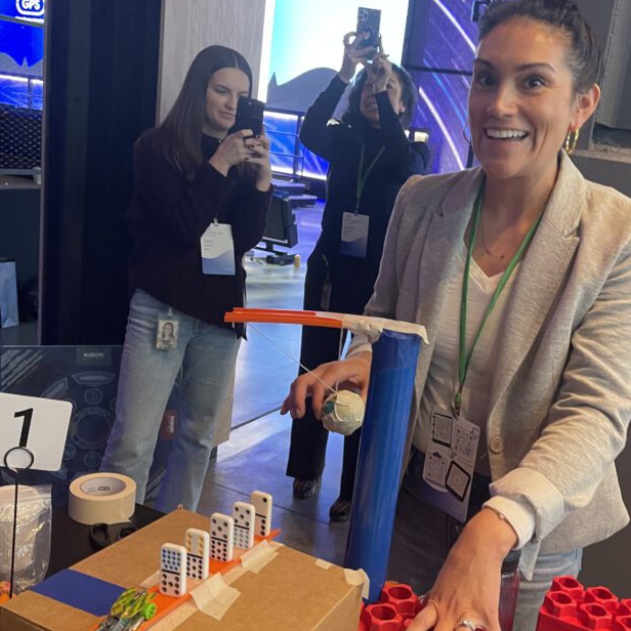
Can you estimate how wide the blue rolled paper tube seen at <382, 456> actually is, in metres?
0.04 m.
Give the true size of the blue rolled paper tube seen at <382, 456> along its longest axis. Answer in metres.
0.26 m.
What's the straight distance from the green lanyard seen at <493, 301> over to the blue rolled paper tube seen at <382, 456>, in metres?
0.33 m.
Could you estimate how far the green lanyard seen at <493, 301> is from the camera, in metres?
1.38 m.
